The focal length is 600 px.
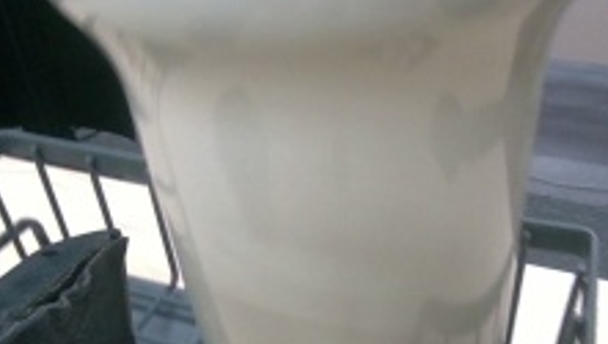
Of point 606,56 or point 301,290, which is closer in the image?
point 301,290

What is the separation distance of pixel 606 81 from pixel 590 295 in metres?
2.177

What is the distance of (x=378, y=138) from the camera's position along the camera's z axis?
0.088m

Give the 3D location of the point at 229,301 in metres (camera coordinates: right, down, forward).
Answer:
(-0.014, 0.025, 0.116)

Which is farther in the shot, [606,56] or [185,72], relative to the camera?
[606,56]

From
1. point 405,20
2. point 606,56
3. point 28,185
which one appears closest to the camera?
point 405,20

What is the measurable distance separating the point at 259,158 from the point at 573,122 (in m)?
1.923

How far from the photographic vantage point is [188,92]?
3.51 inches

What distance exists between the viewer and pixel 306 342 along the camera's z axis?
0.116 meters

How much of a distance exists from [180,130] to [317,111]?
2.4cm

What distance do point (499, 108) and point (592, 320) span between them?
8.1 cm

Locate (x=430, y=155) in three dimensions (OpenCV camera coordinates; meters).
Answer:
(0.020, -0.002, 0.092)

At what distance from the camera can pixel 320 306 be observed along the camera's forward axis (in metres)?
0.110

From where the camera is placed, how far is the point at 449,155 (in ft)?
0.305

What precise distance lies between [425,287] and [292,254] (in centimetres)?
2.5

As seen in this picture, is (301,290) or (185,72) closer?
(185,72)

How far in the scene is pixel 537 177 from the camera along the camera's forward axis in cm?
156.1

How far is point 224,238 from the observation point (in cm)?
10.5

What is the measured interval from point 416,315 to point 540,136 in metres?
1.781

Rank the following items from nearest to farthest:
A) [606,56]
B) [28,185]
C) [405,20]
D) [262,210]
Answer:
[405,20] < [262,210] < [28,185] < [606,56]

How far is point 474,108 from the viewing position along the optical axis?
91 mm

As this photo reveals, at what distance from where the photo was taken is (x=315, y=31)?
76 mm

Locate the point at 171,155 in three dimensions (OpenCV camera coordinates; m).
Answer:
(-0.021, -0.003, 0.101)
